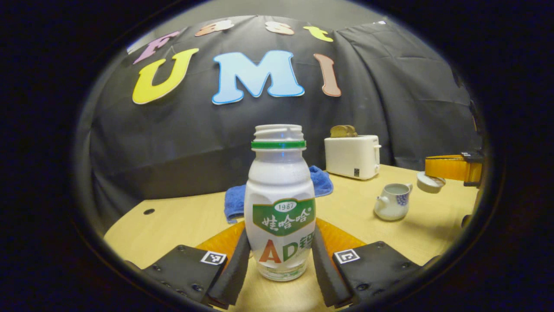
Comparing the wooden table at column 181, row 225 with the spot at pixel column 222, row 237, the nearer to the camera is the spot at pixel column 222, row 237.
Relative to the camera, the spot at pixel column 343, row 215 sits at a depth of two hundred seventy-seven millimetres.
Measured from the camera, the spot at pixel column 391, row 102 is five hundred fifty-five millimetres away.
